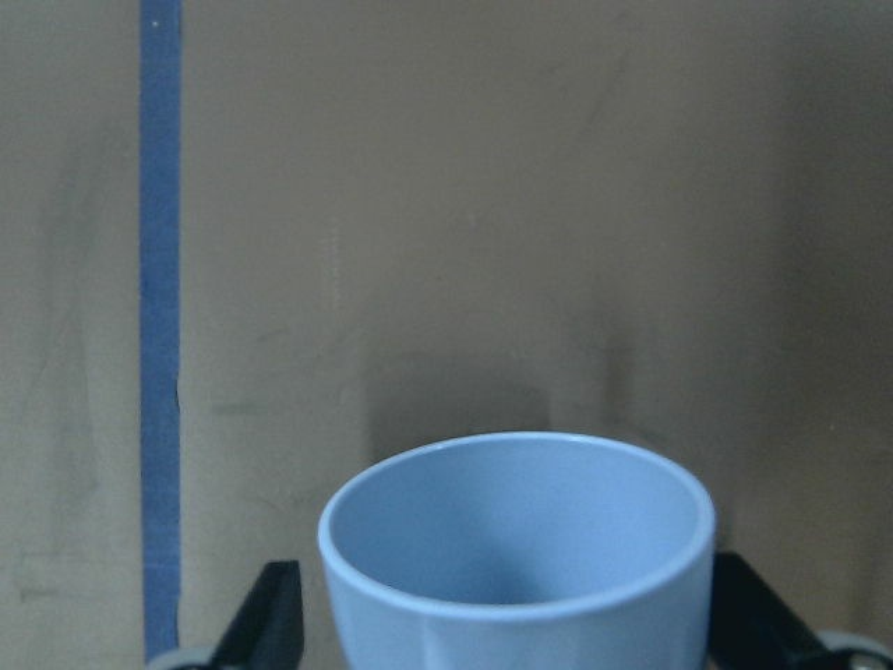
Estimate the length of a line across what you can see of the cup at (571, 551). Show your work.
Real span: about 8.8 cm
Edges: (321, 551), (712, 551)
Span in the image = 712 - 321 = 391 px
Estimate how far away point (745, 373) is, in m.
0.175
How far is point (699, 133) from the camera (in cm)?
17.0
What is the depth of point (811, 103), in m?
0.171
